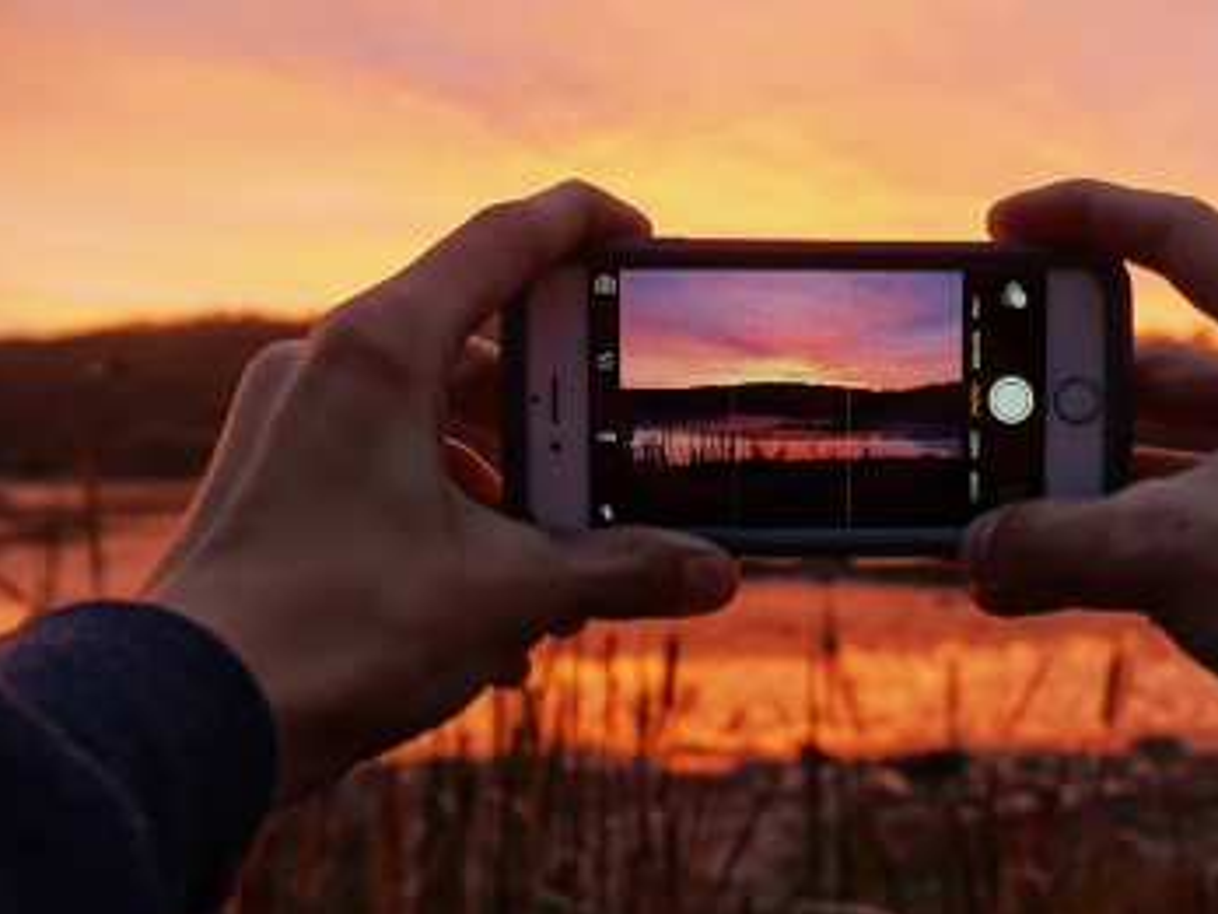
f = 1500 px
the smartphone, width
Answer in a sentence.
From the image, the width of the smartphone is estimated at 2.8 inches.
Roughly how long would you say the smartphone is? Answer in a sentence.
Taking its longest dimension, the smartphone measures about 5.6 inches.
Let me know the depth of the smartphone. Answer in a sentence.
The distance between the lens and the smartphone is 13.3 inches.
